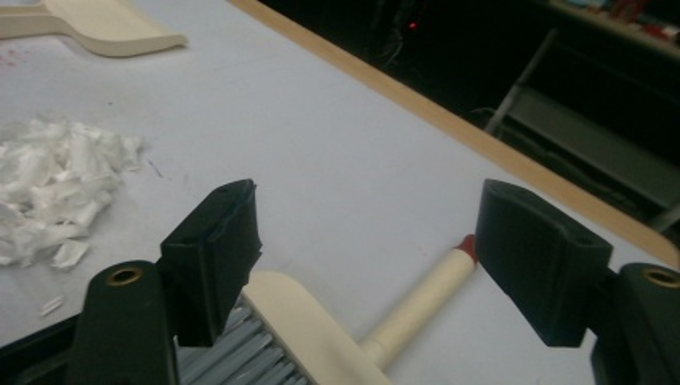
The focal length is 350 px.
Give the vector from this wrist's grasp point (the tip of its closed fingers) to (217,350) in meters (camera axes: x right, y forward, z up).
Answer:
(-0.071, 0.064, -0.074)

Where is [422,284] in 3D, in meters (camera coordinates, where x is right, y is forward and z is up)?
(0.060, 0.253, -0.067)

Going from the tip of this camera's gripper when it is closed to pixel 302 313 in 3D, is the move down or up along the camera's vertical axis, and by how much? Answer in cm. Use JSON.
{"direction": "down", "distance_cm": 6.2}

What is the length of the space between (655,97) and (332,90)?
138.8cm

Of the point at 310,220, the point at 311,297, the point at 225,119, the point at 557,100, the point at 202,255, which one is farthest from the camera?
the point at 557,100

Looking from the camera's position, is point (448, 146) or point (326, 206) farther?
point (448, 146)

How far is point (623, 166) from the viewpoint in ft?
4.494

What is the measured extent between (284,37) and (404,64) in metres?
1.547

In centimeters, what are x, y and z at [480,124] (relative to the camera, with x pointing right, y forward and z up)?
(68.1, 168.0, 32.8)

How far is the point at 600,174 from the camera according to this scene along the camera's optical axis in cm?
142.8

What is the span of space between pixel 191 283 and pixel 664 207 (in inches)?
70.88

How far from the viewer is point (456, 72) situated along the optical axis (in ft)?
5.605

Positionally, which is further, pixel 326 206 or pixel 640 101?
pixel 640 101

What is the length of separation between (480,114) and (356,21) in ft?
2.392

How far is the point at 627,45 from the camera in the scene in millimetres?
883

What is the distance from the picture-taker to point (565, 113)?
141.6 cm

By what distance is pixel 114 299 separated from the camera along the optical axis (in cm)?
5.9

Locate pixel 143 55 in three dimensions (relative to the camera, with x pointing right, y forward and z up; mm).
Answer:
(-217, 383, 152)

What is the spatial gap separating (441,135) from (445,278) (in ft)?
0.687

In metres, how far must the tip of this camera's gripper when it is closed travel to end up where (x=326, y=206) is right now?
0.178

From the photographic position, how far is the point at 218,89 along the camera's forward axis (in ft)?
1.224

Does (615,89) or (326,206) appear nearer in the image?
(326,206)

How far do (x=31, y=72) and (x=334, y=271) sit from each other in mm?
332

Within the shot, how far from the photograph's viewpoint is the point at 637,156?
132.9cm

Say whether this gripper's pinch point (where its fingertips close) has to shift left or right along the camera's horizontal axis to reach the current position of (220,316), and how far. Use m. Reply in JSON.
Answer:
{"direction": "left", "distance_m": 0.034}

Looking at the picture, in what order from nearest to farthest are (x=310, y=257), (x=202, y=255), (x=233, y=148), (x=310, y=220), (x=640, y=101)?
1. (x=202, y=255)
2. (x=310, y=257)
3. (x=310, y=220)
4. (x=233, y=148)
5. (x=640, y=101)

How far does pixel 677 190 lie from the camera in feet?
4.262
